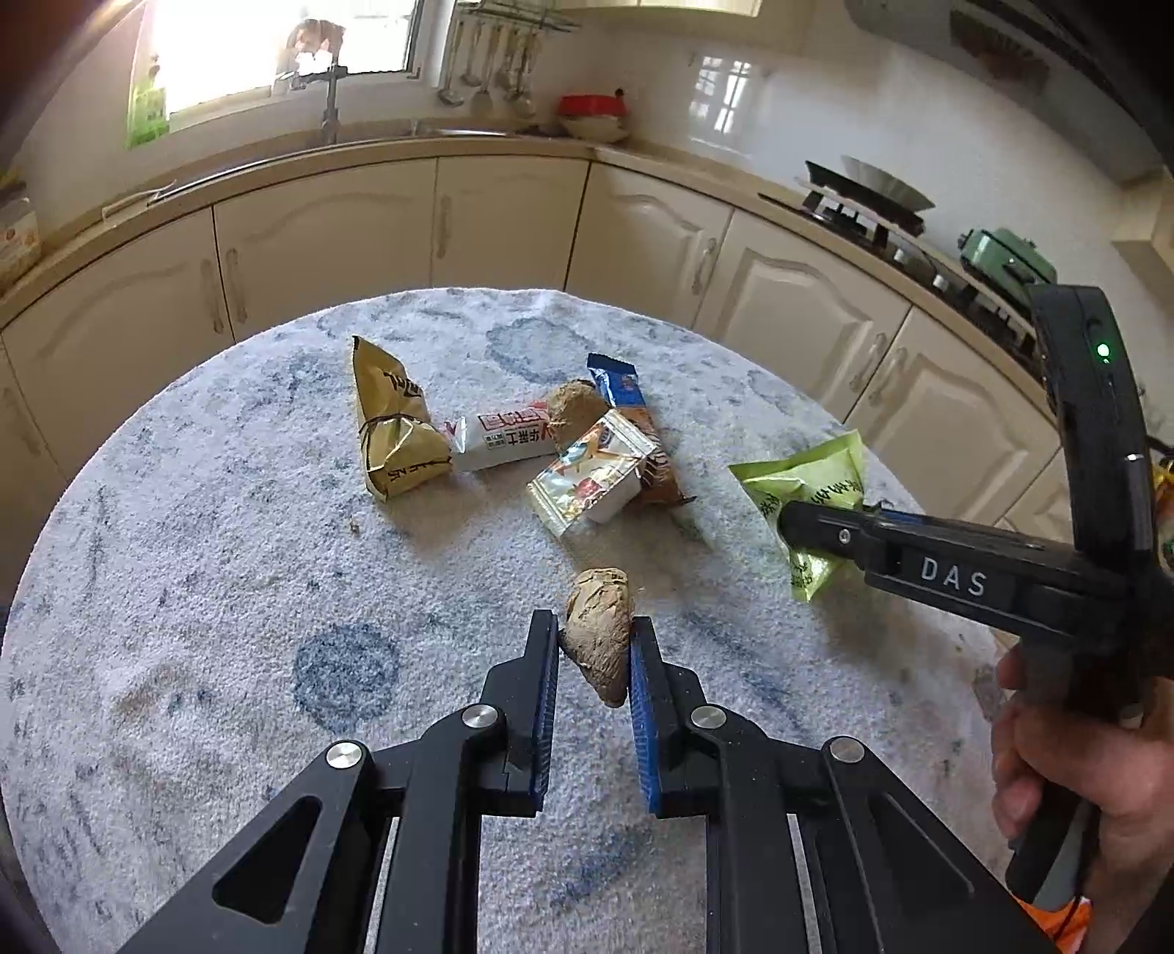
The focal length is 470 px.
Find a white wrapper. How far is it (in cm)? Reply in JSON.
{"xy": [500, 441], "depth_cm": 20.9}
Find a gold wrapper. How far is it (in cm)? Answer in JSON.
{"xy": [393, 434], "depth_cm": 18.3}
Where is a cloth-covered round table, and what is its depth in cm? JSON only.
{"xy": [221, 588], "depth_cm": 14.3}
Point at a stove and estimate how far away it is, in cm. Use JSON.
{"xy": [866, 213], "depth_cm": 67.6}
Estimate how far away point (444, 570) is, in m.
0.174
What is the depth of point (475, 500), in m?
0.199
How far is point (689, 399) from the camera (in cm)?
28.7
